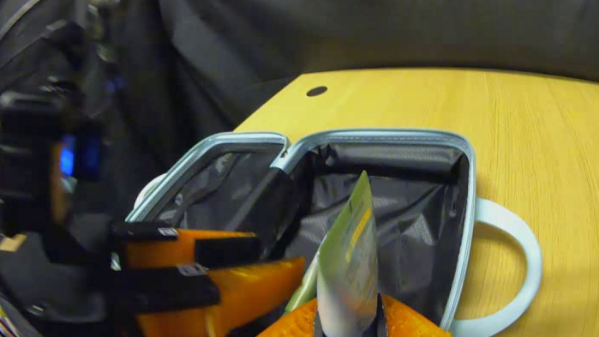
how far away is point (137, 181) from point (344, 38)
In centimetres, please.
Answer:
Around 85.8 cm.
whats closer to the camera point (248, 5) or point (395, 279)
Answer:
Point (395, 279) is nearer the lens.
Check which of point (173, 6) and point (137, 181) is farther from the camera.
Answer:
It's point (137, 181).
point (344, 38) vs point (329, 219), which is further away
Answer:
Probably point (344, 38).
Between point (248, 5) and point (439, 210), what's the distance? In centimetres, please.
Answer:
It's about 75.8 cm.
